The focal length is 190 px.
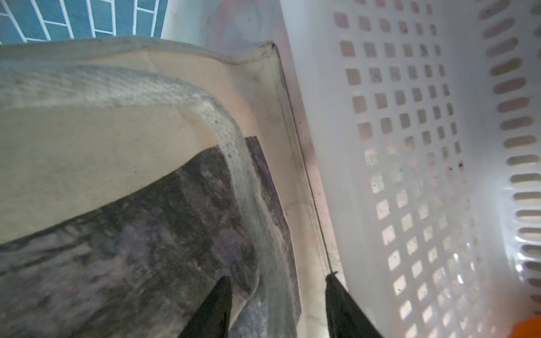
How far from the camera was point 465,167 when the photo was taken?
0.360 ft

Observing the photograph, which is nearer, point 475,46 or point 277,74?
point 475,46

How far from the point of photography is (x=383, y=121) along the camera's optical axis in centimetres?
8.2

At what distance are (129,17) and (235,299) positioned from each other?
636mm

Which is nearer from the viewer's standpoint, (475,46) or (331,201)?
(331,201)

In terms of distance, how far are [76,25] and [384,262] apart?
71.4 cm

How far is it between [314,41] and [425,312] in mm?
119

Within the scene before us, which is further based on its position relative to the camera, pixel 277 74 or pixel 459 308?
pixel 277 74

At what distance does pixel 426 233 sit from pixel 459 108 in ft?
0.240

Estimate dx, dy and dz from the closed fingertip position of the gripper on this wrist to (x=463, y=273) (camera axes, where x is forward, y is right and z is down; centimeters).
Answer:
(1.0, 10.4, -0.1)

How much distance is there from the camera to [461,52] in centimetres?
10.9

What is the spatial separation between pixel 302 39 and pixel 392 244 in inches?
3.37

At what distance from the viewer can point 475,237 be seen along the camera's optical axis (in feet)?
0.366

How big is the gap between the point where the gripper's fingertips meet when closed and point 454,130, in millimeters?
128

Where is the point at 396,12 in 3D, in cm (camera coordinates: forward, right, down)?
(9.0, 5.7, -7.3)

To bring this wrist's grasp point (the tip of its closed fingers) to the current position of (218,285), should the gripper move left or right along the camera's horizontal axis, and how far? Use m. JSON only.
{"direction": "left", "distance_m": 0.025}

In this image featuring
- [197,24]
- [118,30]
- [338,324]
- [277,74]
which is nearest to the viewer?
[338,324]

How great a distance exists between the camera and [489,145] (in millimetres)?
111

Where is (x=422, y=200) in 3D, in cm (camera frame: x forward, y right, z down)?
(9.1, 7.0, 1.0)

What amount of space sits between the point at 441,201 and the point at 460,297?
0.164 ft

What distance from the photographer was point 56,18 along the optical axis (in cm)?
41.2

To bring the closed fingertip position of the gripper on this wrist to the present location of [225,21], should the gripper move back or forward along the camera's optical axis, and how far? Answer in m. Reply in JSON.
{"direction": "forward", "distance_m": 0.182}

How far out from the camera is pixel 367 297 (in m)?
0.079

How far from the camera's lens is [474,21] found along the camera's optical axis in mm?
105

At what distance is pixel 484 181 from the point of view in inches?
4.46

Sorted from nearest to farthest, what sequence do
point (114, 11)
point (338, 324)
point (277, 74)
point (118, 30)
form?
1. point (338, 324)
2. point (277, 74)
3. point (114, 11)
4. point (118, 30)

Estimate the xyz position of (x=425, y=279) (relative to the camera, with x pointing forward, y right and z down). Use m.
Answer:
(0.088, 0.070, 0.044)
